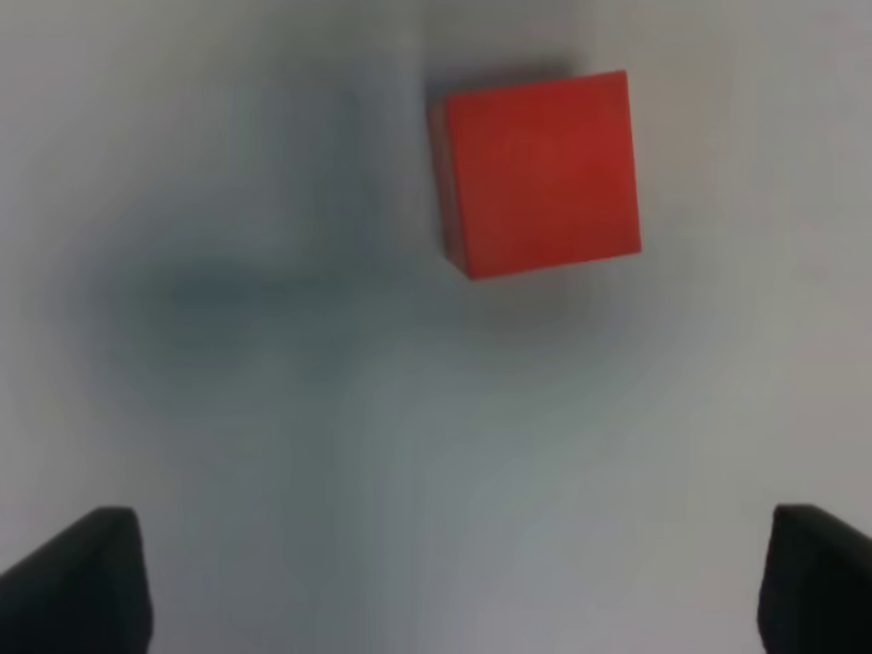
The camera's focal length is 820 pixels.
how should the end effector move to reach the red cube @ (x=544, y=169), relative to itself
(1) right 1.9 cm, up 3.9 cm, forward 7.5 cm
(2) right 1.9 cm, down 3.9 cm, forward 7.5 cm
1
